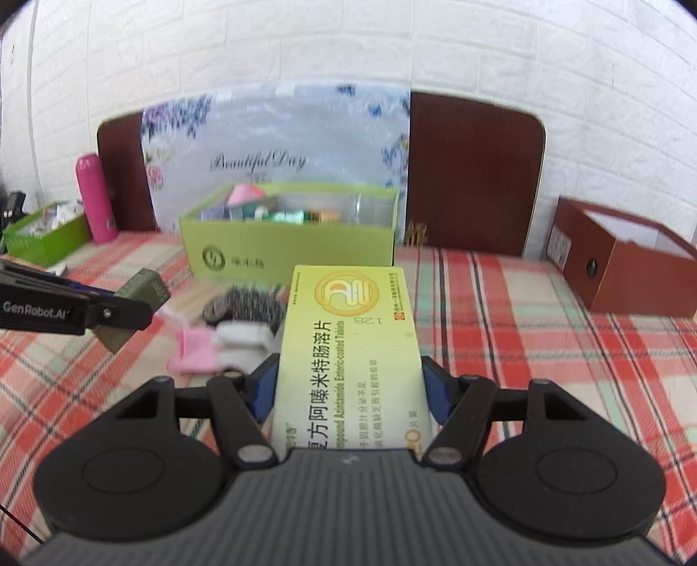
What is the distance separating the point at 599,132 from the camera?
37.9 centimetres

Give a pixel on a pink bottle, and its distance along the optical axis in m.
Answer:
[96,200], 0.505 m

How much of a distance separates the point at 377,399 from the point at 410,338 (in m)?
0.033

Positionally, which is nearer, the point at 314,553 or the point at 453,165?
the point at 314,553

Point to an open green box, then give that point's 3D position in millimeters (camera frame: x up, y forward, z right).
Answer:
(296, 248), at (41, 372, -62)

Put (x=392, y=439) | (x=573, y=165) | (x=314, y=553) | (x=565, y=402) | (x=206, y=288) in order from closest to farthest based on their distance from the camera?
(x=314, y=553) < (x=565, y=402) < (x=392, y=439) < (x=206, y=288) < (x=573, y=165)

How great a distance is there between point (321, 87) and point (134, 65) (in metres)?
0.411

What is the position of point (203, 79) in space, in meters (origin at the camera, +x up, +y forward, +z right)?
(0.355, 0.439, -0.255)

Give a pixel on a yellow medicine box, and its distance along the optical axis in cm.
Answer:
(348, 330), 14.4 cm

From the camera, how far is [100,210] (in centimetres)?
51.9

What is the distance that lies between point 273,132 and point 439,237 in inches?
12.28

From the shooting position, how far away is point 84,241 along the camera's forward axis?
0.535 meters

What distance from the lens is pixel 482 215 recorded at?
0.474 m

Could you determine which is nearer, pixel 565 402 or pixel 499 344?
pixel 565 402

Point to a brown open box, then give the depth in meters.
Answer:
[627, 270], 0.305 meters

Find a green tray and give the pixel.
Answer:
[44, 235]

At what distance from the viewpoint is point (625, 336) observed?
30.9 cm

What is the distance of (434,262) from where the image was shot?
0.458m

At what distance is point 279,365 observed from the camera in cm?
12.9

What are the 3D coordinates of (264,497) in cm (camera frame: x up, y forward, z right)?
(-3.6, 4.4, -1.4)

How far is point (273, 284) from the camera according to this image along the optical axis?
1.341 feet

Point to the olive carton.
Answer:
(145, 285)

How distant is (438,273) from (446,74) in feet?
0.986
